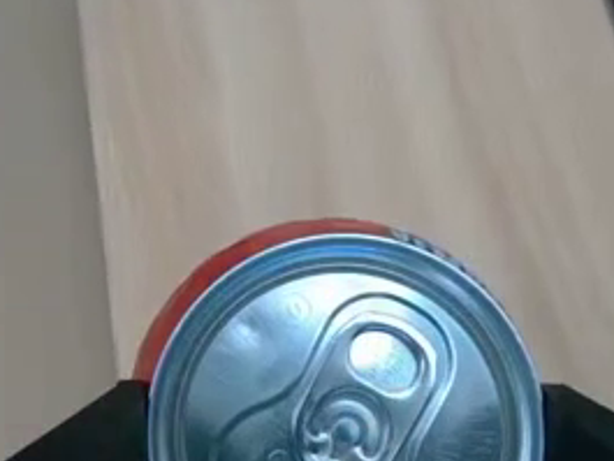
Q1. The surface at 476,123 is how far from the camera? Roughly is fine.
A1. 285 millimeters

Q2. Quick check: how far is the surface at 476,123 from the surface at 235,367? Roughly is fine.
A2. 204 millimeters

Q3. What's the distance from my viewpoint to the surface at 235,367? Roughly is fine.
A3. 104 millimeters

